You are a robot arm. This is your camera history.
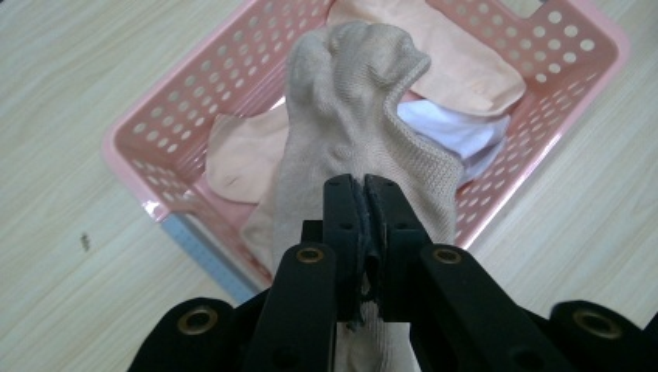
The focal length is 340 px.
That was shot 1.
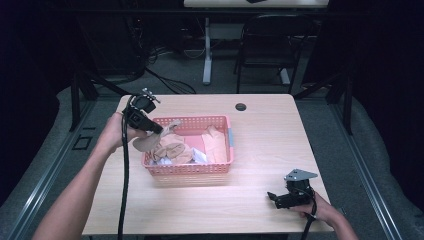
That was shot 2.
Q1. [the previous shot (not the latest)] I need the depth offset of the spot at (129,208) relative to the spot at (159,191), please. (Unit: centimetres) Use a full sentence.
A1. Seen from the camera, the spot at (129,208) lies further off than the spot at (159,191) by about 7.3 centimeters.

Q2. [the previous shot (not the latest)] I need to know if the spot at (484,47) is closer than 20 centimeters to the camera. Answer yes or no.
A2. No.

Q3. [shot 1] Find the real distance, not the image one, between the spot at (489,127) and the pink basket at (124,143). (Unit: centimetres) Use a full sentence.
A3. The pink basket at (124,143) lies at a distance from the spot at (489,127) of about 26.5 centimeters.

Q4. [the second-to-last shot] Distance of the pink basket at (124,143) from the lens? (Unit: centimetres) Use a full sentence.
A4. Seen from the camera, the pink basket at (124,143) lies at a depth of 21.4 centimeters.

